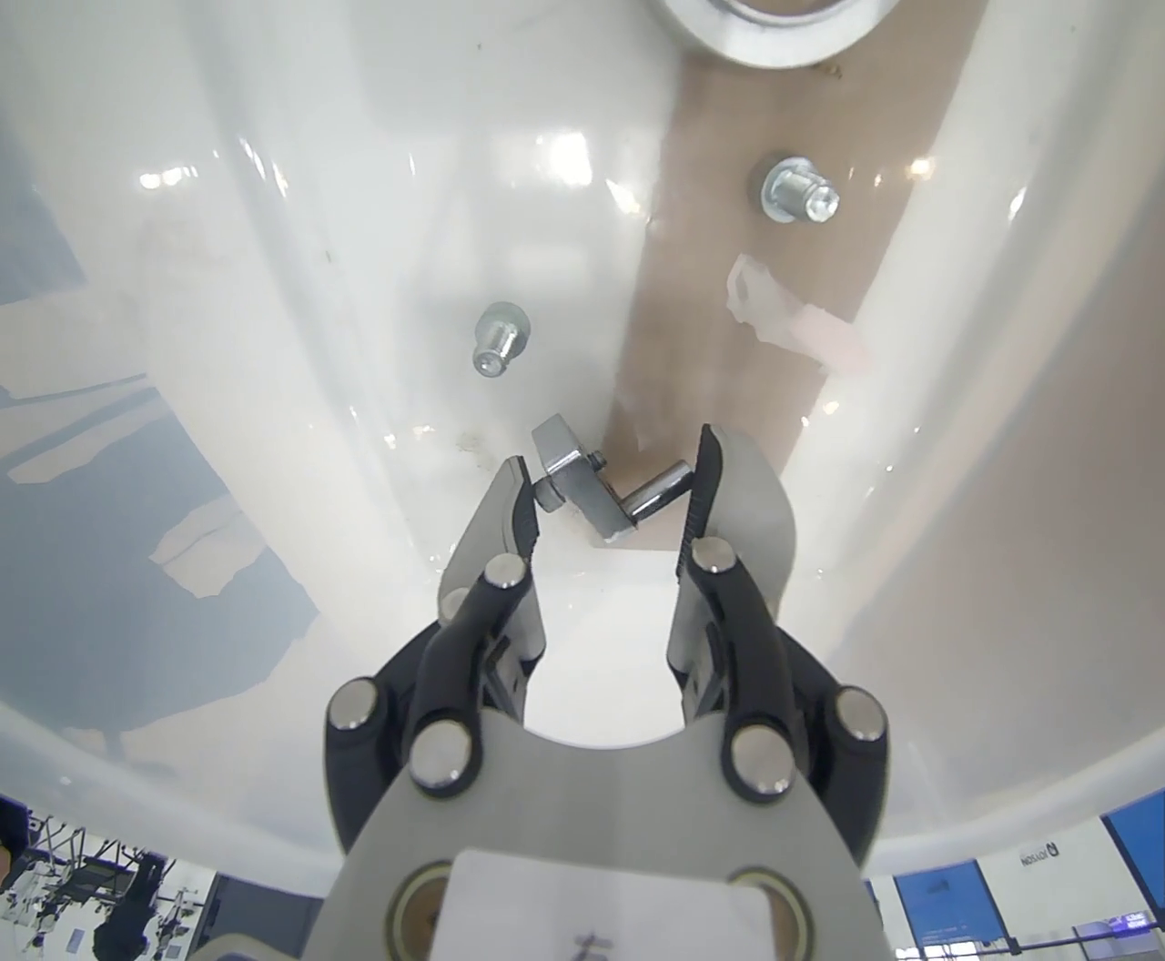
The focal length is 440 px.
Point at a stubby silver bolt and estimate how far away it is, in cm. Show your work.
Position in the image: (499, 336)
Opposite edges: (478, 320), (517, 356)
Span in the image = sqrt((517 - 478)^2 + (356 - 320)^2) = 53 px
Actual span: about 1.4 cm
Depth = focal length * actual span / span in the image = 440 * 1.4 / 53 = 11.6 cm
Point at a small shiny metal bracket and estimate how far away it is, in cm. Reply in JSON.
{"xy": [583, 488], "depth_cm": 12.2}
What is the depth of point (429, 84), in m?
0.081
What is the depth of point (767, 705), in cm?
6.2
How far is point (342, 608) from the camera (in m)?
0.186
